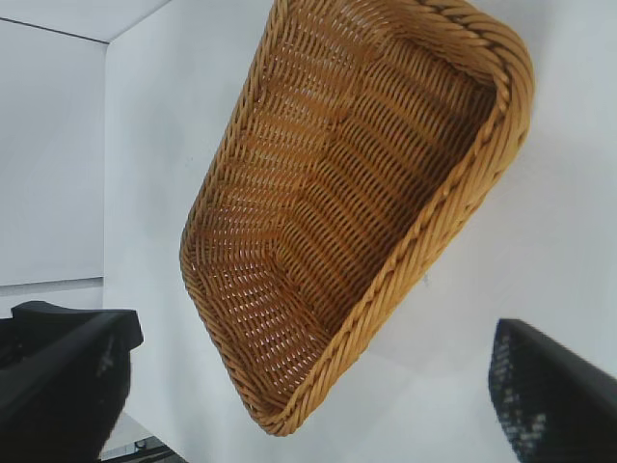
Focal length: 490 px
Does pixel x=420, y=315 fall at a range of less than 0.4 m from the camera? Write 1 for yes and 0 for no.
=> 1
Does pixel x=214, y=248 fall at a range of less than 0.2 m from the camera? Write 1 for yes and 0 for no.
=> 0
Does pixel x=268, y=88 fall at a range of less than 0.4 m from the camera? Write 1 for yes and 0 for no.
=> 1
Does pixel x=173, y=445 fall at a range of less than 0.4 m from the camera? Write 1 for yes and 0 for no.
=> 0
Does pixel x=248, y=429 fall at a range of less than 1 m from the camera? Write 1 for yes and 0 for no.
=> 1
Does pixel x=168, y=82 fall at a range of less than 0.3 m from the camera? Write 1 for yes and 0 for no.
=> 0
